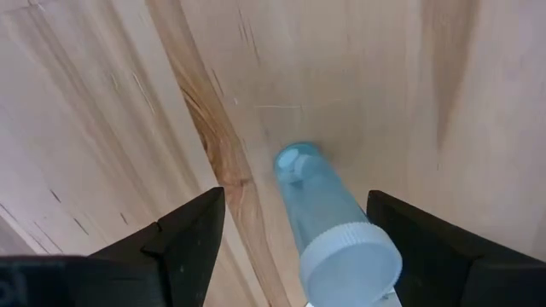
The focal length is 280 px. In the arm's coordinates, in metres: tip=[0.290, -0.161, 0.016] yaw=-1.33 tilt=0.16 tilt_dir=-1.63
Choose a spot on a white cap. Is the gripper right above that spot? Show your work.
White cap: at (351, 258)
Where the gripper would land: (300, 204)
Offset right in the picture ≈ 0.005 m
Offset up in the picture ≈ 0.006 m (measured in the arm's xy plane; from this camera angle, the point appears below the landing spot)
Picture right, in the arm's axes = (cos(yaw), sin(yaw)) = (cos(-1.33), sin(-1.33)) = (0.238, -0.971)
Picture up, in the arm's axes = (-sin(yaw), cos(yaw)) = (0.971, 0.238)
Move = offset right × picture right + offset up × picture up = 0.005 × (0.238, -0.971) + 0.006 × (0.971, 0.238) = (0.007, -0.003) m
Target = tip + move = (0.290, -0.161) + (0.007, -0.003) = (0.297, -0.164) m
Length of the move = √(0.007² + (-0.003)²) = 0.008 m
Lined up (within 0.02 m)? 0.008 < 0.02, so yes
